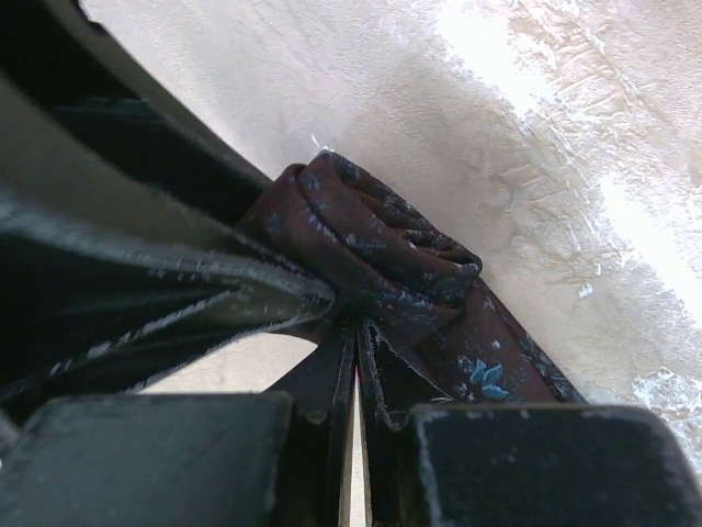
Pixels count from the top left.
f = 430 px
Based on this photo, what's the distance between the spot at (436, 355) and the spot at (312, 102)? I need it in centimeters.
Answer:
11.4
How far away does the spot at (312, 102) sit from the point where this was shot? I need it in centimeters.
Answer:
18.0
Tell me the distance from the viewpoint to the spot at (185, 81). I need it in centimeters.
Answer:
20.4
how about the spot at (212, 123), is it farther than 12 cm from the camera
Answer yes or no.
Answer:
Yes.
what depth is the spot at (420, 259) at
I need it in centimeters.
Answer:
11.9
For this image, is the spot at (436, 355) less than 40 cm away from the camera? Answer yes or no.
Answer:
Yes.
